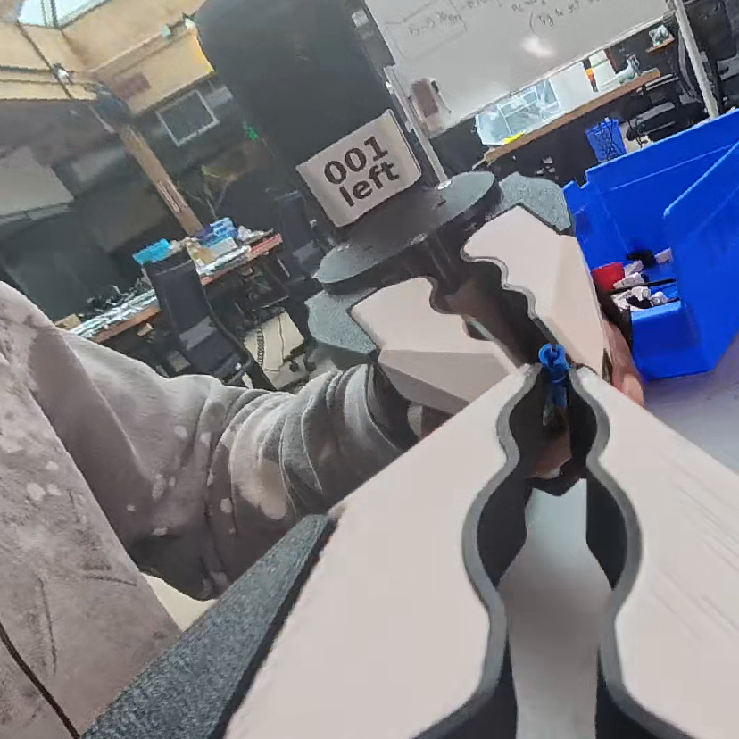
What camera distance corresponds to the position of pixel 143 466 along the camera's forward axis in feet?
1.381

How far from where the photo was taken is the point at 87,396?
41.9cm

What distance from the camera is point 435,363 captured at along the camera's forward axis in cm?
18.5

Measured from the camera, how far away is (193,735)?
0.071m

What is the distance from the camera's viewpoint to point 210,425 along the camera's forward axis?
45.1cm

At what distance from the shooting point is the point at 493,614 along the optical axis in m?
0.077

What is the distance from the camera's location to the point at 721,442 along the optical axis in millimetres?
331
